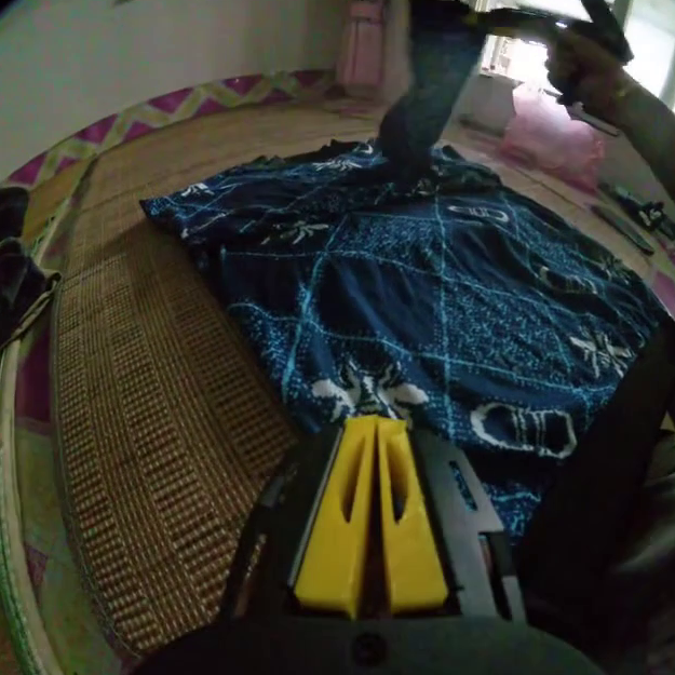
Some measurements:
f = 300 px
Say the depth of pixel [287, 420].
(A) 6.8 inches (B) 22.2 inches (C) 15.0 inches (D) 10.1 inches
(D) 10.1 inches
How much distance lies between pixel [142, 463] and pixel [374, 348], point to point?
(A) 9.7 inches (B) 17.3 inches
(A) 9.7 inches
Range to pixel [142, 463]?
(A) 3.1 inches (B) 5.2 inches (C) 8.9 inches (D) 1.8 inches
(C) 8.9 inches
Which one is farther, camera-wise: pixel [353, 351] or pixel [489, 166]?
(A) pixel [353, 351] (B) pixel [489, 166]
(B) pixel [489, 166]
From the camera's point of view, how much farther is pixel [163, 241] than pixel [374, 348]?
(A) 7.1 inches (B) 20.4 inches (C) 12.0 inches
(A) 7.1 inches
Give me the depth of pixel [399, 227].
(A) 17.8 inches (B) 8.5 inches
(A) 17.8 inches
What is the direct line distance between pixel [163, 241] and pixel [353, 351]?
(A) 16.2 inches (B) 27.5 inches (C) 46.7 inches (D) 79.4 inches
(A) 16.2 inches
